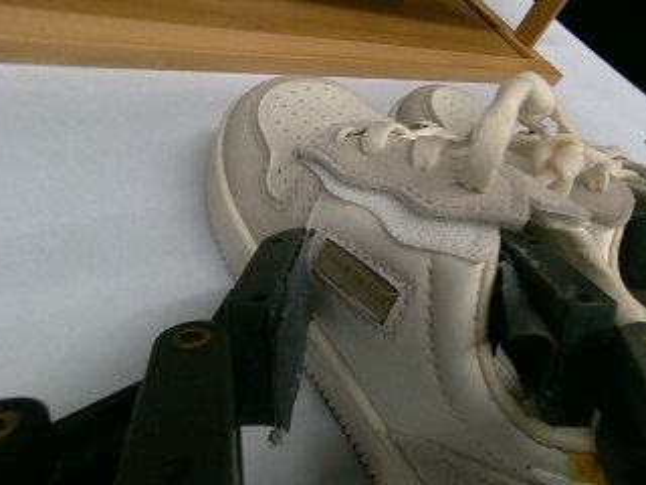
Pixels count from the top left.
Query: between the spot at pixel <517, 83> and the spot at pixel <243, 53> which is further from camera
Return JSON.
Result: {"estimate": "spot at pixel <243, 53>"}
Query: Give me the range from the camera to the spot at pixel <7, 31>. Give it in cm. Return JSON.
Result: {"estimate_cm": 16.2}
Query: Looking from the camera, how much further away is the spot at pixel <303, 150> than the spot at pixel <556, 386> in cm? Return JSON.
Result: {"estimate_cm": 3.3}
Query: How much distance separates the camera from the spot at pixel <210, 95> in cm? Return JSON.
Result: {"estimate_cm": 19.1}
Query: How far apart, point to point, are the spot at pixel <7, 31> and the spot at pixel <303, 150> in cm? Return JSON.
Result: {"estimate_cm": 13.1}
